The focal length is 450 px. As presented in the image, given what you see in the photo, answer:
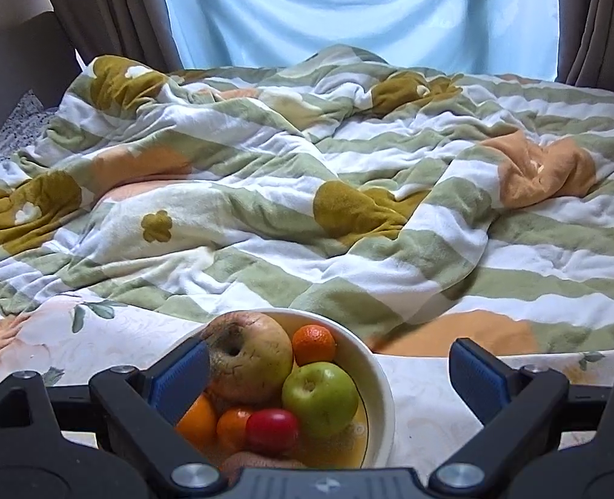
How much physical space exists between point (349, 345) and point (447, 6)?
1242 millimetres

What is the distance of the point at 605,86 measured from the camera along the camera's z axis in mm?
1017

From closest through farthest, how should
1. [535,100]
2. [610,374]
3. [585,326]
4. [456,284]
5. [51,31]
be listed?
[610,374]
[585,326]
[456,284]
[535,100]
[51,31]

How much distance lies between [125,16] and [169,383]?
1581mm

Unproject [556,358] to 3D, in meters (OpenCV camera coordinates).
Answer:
(0.200, 0.090, 0.318)

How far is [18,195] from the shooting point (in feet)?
3.130

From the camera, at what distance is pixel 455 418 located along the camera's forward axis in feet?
0.999

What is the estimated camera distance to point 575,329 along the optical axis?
47.4 cm

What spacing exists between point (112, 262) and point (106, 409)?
780 mm

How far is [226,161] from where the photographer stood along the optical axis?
930 millimetres

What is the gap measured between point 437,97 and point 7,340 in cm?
106.5

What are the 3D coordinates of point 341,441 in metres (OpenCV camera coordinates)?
(0.024, 0.137, 0.301)

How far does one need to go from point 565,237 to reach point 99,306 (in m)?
0.684

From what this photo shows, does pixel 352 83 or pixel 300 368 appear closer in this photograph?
pixel 300 368

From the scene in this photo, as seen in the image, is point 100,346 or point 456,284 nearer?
point 100,346

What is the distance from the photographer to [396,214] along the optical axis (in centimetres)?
70.2

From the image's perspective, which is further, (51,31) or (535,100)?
(51,31)

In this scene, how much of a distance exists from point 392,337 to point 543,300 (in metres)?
0.212

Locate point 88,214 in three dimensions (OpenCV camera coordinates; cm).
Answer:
(-50.5, -7.7, 95.5)

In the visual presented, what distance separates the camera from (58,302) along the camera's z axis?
1.569ft

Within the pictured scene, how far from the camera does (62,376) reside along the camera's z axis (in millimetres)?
394

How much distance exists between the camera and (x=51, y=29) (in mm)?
1352

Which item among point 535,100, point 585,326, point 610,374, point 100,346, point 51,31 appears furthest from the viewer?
point 51,31
